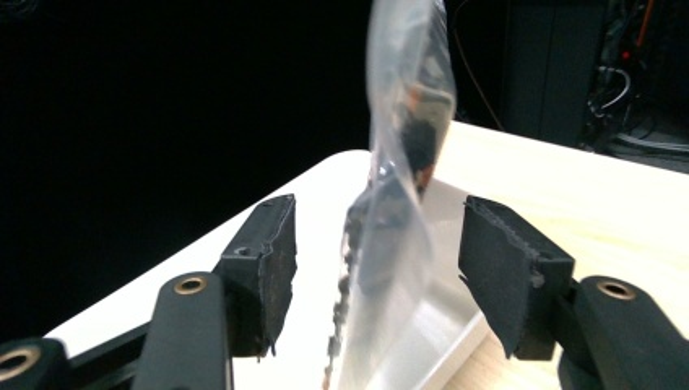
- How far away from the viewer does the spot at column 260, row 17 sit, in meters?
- roughly 0.870m
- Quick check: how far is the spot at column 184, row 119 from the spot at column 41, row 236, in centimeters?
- roughly 37.5cm
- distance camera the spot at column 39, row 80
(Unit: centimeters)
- roughly 63.6cm
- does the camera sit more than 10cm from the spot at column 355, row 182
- yes
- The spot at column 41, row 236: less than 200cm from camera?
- yes
